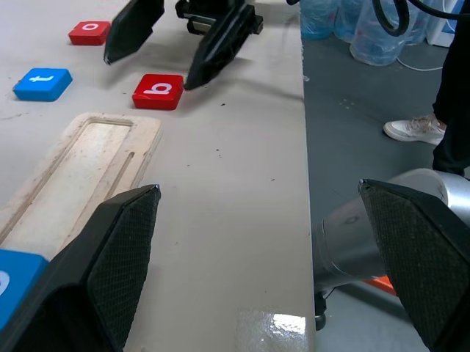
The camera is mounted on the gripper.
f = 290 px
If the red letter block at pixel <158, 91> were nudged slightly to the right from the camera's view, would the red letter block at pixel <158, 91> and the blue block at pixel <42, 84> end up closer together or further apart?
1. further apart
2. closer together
1
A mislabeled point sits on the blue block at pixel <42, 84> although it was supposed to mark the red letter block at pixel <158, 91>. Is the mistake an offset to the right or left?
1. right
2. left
2
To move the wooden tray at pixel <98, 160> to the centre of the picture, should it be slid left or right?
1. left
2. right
2
